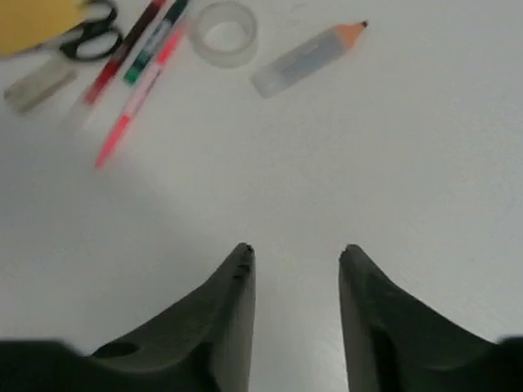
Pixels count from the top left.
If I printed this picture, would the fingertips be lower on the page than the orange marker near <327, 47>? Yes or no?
Yes.
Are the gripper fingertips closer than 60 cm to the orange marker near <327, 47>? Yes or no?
Yes.
